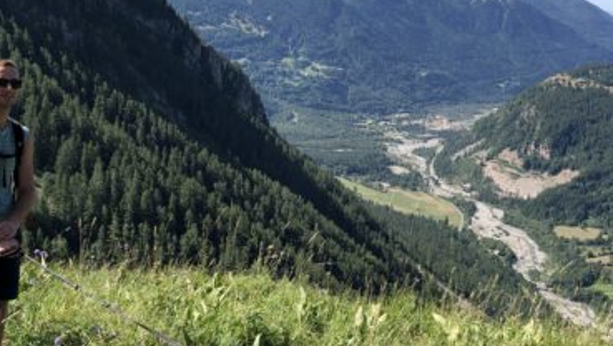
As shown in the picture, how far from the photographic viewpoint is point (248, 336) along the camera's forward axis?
8.08m

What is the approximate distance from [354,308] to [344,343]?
1.77 meters

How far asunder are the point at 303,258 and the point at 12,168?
619 cm

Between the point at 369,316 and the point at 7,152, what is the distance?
5025mm

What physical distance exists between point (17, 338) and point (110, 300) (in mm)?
2008

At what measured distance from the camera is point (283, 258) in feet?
41.5

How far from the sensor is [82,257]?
457 inches

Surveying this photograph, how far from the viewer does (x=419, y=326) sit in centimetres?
973

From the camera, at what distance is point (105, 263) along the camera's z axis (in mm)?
12105

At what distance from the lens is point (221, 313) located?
27.9ft

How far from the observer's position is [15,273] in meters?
7.15

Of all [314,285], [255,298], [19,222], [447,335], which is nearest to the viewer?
[19,222]

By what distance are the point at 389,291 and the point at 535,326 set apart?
3.90m

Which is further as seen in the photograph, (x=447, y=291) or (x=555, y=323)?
(x=447, y=291)

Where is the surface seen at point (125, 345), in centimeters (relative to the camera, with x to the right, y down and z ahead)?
(-204, 195, 743)

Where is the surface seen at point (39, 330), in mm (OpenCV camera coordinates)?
(-3011, 1784, 7487)

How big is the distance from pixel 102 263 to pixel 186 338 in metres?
5.24

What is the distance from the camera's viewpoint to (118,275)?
10.2 meters

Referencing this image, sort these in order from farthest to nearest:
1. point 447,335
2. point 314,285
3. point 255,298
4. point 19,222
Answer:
point 314,285, point 255,298, point 447,335, point 19,222

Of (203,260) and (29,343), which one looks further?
(203,260)

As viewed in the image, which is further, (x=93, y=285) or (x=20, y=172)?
(x=93, y=285)

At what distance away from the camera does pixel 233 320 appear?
8207 mm

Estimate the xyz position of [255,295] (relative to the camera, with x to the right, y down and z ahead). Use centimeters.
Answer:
(-84, 203, 1077)
